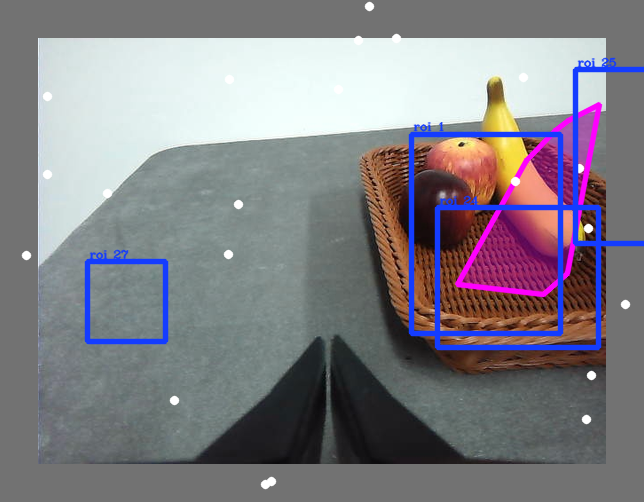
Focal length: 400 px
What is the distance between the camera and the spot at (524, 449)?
From the viewpoint of this photo, the spot at (524, 449) is 21.2 centimeters away.
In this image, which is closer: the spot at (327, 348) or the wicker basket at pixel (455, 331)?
Looking at the spot at (327, 348) and the wicker basket at pixel (455, 331), what sits nearer the lens is the wicker basket at pixel (455, 331).
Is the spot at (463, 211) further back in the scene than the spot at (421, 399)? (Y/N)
Y
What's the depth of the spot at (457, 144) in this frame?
The distance between the lens and the spot at (457, 144) is 37.9 centimeters.
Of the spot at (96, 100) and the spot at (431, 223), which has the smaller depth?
Between the spot at (96, 100) and the spot at (431, 223), the one more in the foreground is the spot at (431, 223).
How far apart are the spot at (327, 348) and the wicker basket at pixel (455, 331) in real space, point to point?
distance from the spot at (327, 348) to the wicker basket at pixel (455, 331) is roughly 10.5 centimeters
